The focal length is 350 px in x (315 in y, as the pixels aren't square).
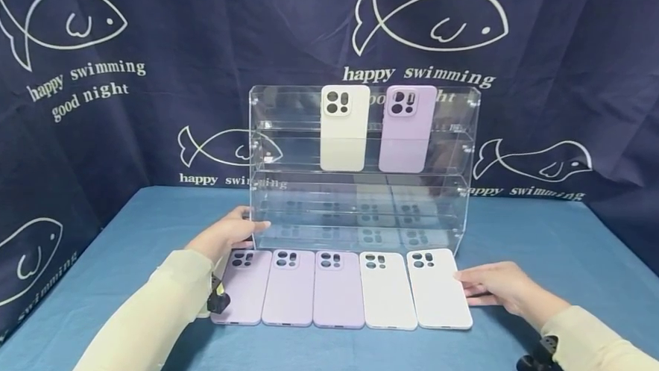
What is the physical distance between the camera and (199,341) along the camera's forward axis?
47.8 cm

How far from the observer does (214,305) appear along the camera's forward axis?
47.3 centimetres

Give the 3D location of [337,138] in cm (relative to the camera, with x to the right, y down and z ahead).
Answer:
(1.3, -8.6, 57.9)

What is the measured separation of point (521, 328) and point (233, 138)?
24.58 inches

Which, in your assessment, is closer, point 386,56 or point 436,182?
point 386,56

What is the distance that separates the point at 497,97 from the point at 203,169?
0.61m

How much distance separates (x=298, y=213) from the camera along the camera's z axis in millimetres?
708

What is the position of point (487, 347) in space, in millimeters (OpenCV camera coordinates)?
(215, 246, 495)

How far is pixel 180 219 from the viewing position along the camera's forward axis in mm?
745

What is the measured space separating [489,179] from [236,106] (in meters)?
0.56

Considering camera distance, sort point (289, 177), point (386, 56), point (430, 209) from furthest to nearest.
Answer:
1. point (289, 177)
2. point (430, 209)
3. point (386, 56)

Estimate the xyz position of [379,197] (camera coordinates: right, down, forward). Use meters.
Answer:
(0.106, 0.029, 0.762)

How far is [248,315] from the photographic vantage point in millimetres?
508

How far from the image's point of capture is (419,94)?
0.55 meters

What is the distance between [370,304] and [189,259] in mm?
278

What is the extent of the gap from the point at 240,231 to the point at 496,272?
1.234 feet

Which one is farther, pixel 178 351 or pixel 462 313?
pixel 462 313

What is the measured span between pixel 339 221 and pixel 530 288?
333mm

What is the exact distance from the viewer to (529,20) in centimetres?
54.2

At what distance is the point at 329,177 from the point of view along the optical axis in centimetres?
81.8

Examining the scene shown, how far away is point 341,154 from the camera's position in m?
0.59

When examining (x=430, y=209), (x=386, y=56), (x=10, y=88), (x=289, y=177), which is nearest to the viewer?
(x=10, y=88)

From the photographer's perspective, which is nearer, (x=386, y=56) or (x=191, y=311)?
(x=191, y=311)
